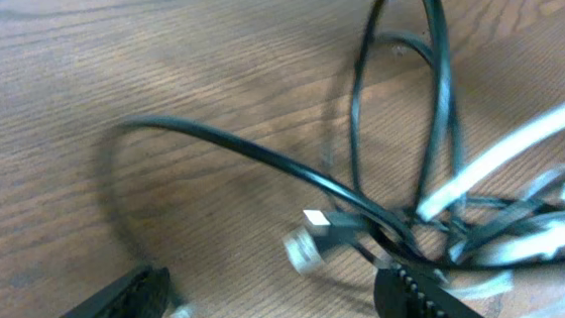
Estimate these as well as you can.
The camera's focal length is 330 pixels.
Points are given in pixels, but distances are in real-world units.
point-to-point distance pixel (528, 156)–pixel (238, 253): 30.5 cm.
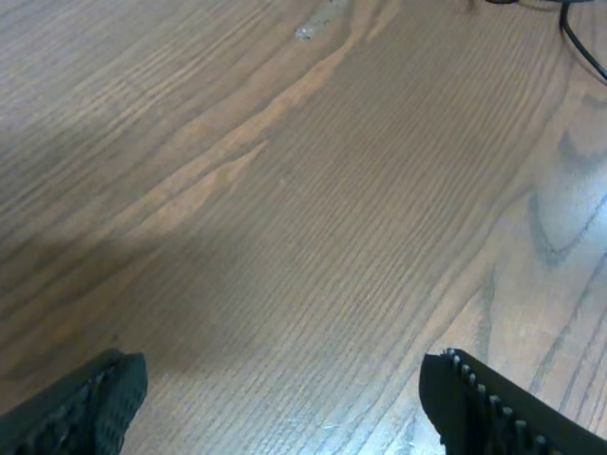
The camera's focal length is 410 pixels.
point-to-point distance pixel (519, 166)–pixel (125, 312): 30.9 cm.
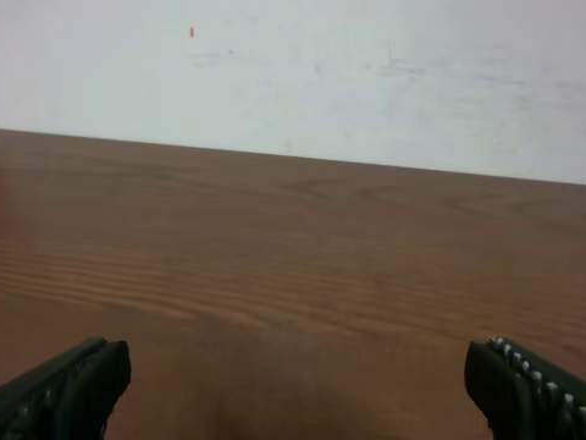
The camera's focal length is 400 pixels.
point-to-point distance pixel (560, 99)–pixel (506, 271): 30.0 cm.
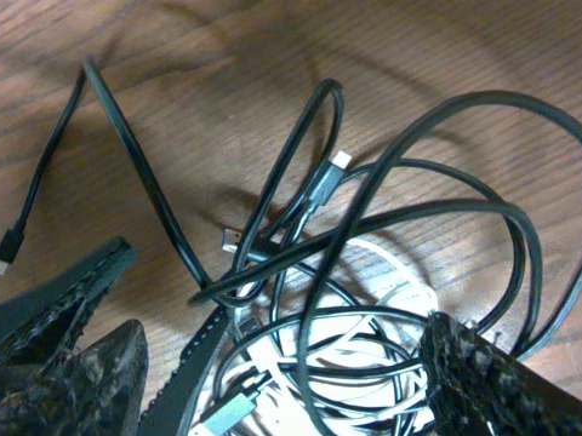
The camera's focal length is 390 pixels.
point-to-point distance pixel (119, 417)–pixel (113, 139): 17.7 cm.
